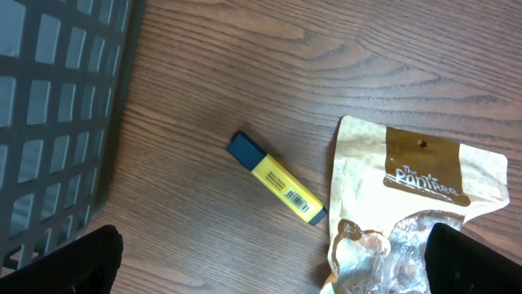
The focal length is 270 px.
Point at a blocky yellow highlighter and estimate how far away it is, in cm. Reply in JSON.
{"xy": [245, 150], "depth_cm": 25.1}
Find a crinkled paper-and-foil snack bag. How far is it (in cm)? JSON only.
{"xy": [416, 180], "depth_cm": 22.5}
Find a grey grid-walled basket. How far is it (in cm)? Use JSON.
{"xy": [68, 37], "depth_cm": 15.6}
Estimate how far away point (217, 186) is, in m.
0.28
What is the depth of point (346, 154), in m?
0.24
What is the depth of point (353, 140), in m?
0.25
